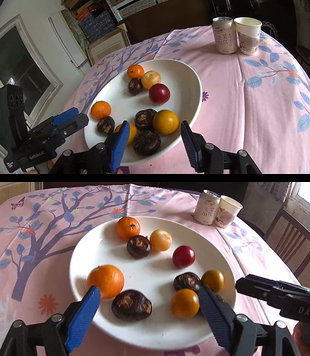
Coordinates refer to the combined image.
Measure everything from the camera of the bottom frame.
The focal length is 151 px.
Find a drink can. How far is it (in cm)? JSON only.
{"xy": [207, 207], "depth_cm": 38.0}
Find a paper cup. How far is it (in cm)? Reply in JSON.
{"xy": [227, 210], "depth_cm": 37.8}
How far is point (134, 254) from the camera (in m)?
0.250
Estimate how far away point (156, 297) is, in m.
0.203
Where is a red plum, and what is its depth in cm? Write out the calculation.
Location: (183, 257)
Edges: (172, 261), (194, 251)
Apparent span = sqrt((194 - 172)^2 + (261 - 251)^2) = 24 px
Real span: about 4.0 cm
Depth = focal length * real span / apparent span = 151 * 4.0 / 24 = 25.2 cm
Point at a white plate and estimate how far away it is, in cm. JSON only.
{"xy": [151, 335], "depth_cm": 15.2}
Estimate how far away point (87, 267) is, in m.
0.208
